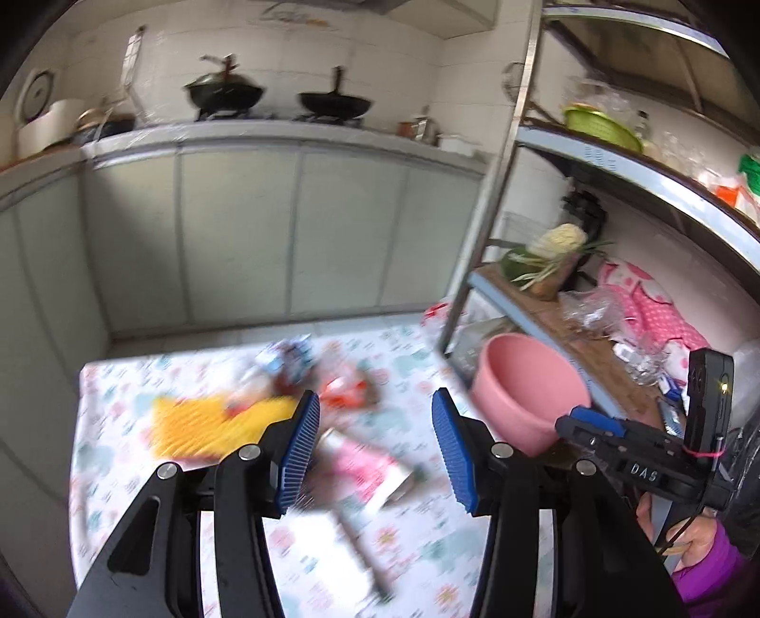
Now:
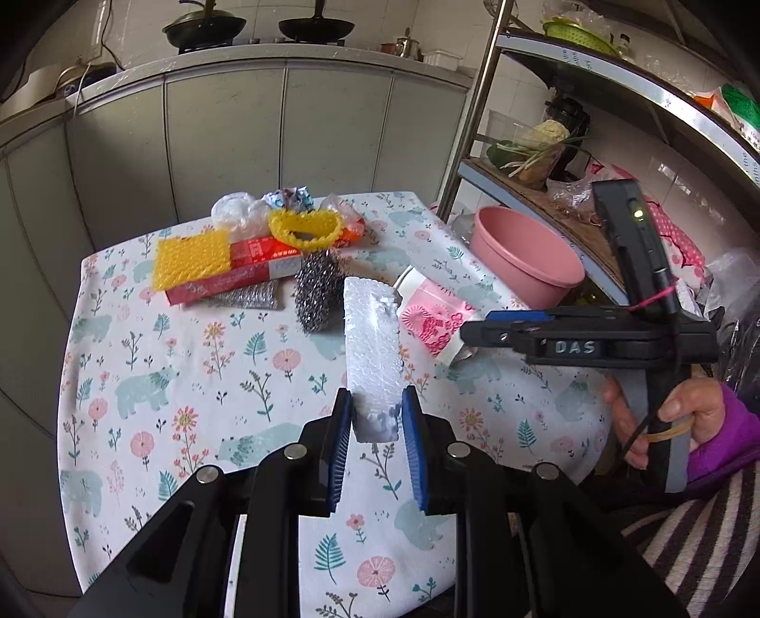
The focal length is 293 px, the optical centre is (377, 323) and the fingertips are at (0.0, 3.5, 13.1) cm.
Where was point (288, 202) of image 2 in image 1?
[285, 361]
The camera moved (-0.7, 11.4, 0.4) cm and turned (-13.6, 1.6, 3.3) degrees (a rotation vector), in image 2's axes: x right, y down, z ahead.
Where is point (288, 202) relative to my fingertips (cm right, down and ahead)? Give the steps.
Match in image 1: (285, 361)
Lens distortion: too large to triangulate
Depth ≈ 30.7 cm
Right of the camera ≈ -10.3 cm
Down from the camera ≈ -14.0 cm
Offset = (right, down, depth) − fingertips = (-10.3, -14.0, 30.7) − (0.0, 3.5, 13.1) = (-10.3, -17.5, 17.6) cm
Is that point where the fingertips would close? no
